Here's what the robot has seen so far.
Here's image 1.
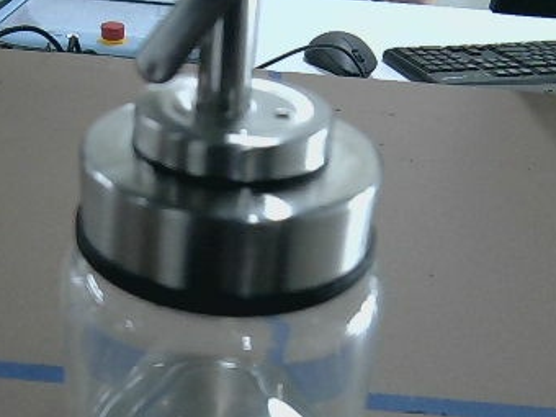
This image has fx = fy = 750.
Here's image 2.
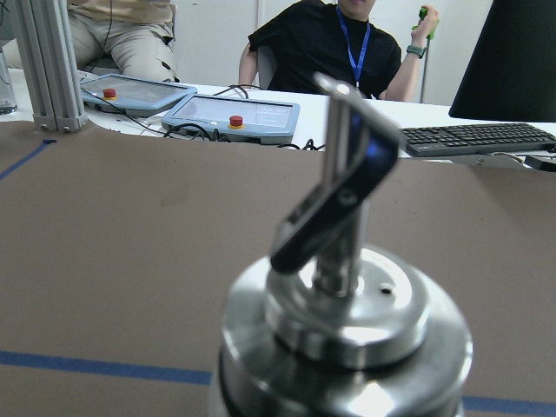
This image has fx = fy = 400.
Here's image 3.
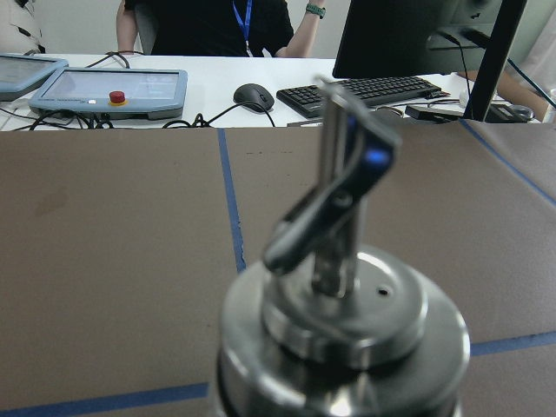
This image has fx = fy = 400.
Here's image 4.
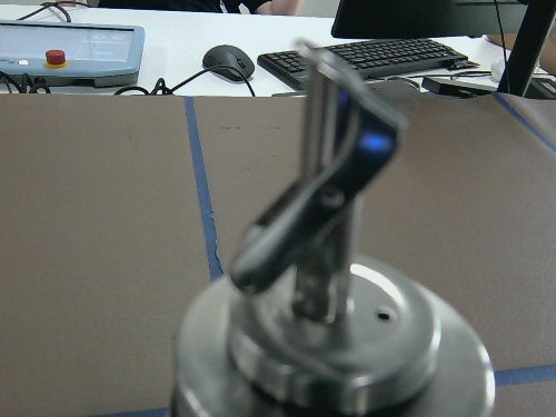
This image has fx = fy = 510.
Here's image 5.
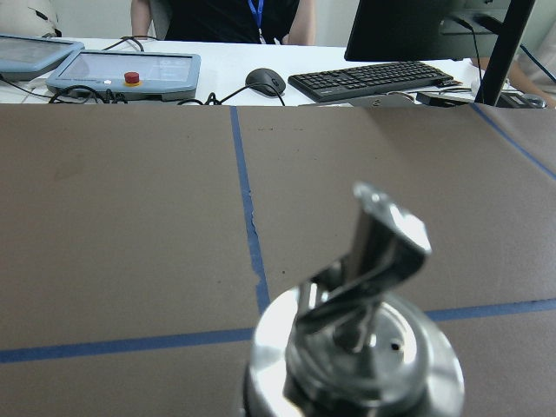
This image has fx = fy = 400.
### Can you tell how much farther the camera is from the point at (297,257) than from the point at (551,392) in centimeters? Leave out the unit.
8.4

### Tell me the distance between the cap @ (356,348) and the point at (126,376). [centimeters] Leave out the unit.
21.8

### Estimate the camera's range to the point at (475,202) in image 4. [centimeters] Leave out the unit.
48.6

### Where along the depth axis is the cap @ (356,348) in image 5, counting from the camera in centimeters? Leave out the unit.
9.3

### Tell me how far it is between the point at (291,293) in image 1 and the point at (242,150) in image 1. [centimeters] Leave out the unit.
2.3

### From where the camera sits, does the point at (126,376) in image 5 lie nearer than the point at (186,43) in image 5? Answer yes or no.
yes

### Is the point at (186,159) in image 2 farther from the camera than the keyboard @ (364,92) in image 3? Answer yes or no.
no

